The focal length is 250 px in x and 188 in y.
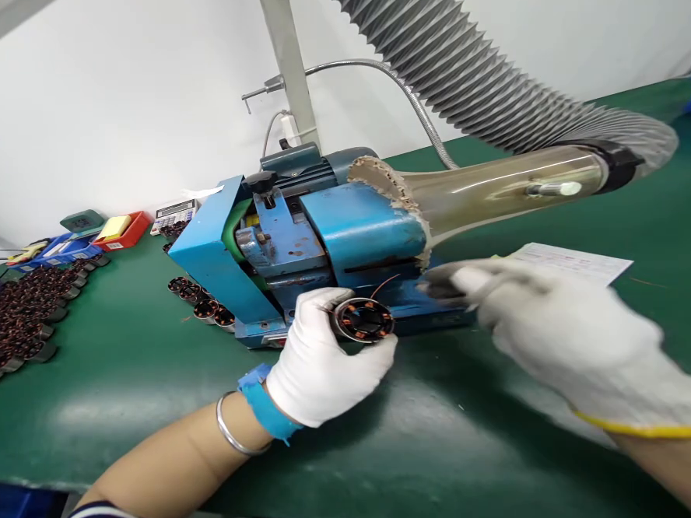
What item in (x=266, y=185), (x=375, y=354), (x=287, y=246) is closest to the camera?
(x=375, y=354)

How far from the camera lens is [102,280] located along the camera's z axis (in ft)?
1.69

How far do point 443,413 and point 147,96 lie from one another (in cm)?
156.9

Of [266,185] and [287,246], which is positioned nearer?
[287,246]

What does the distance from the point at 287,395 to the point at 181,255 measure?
0.17m

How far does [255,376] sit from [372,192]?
26.3cm

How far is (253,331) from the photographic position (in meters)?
0.30

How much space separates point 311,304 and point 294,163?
32.5 cm

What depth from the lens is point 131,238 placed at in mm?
602

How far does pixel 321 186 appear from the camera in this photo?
42.2 centimetres

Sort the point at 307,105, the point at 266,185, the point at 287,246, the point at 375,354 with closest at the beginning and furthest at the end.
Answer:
the point at 375,354
the point at 287,246
the point at 266,185
the point at 307,105

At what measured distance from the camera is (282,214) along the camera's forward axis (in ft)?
0.95

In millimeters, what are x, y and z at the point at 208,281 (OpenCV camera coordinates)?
(-124, 31, 214)

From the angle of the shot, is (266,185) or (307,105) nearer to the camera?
(266,185)

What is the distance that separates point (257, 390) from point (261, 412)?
0.02m

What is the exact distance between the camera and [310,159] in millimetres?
411

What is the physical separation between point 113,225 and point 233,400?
808 millimetres

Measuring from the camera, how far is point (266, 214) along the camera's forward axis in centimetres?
29.0

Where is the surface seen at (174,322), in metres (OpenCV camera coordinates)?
(-0.410, 0.223, 0.527)

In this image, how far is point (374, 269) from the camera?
268 millimetres

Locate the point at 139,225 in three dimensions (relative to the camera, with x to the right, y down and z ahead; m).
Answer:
(-0.644, -0.149, 0.632)

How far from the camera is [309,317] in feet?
0.68
